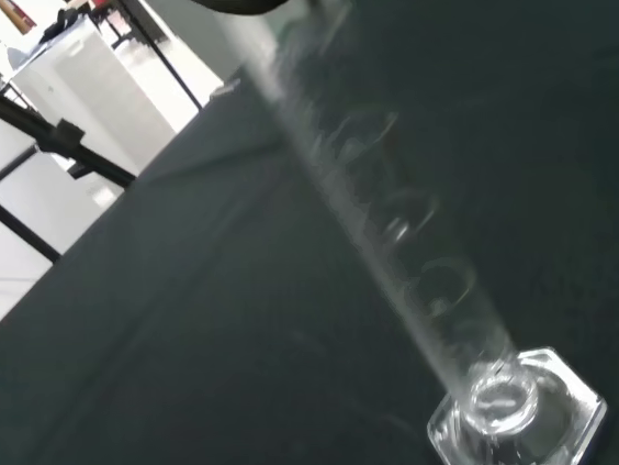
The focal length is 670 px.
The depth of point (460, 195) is 37.3 cm.
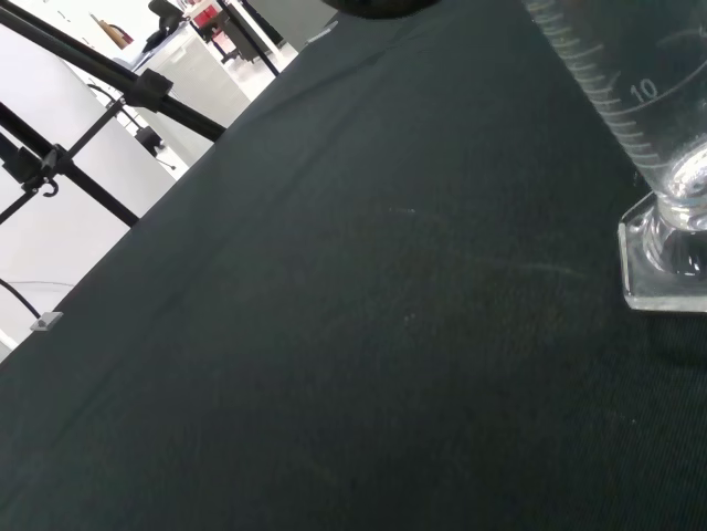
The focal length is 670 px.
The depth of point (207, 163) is 62.5 cm.
